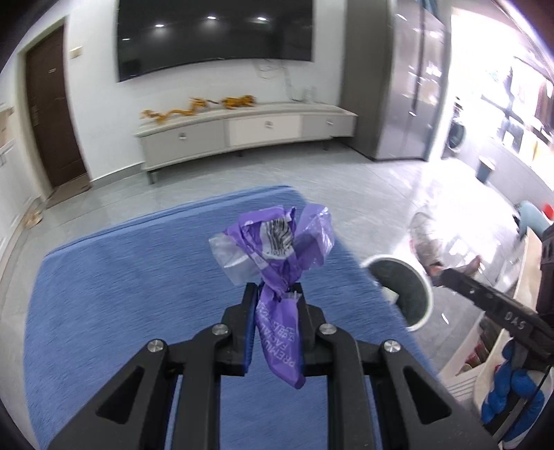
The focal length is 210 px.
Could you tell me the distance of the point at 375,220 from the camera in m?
1.126

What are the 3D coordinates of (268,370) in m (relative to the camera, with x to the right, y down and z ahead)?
(-0.006, 0.140, 0.184)

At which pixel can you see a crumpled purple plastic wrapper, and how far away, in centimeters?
[280, 238], 9.8 centimeters

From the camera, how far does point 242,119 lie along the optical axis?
1352 millimetres

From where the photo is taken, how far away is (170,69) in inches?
41.78

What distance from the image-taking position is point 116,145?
1.243 metres

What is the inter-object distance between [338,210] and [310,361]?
46.55 inches

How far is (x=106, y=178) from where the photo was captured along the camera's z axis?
135.8cm

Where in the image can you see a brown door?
[52,117]

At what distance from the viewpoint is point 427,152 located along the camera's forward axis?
75.57 inches

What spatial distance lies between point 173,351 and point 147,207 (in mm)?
1350

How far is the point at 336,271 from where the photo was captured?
27.9cm

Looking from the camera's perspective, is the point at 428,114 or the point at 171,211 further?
the point at 428,114

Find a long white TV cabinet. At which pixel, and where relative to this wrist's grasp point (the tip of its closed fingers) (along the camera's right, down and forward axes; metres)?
(242, 133), offset (-0.234, -0.764, 1.294)

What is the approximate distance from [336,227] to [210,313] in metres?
0.932

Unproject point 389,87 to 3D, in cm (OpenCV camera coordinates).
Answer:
(91.9, -117.2, 122.0)

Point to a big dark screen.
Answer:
[215, 35]

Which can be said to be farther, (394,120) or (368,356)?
(394,120)

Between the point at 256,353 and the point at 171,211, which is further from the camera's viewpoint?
the point at 171,211

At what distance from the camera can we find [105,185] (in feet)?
4.548

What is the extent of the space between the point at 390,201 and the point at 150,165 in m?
1.672
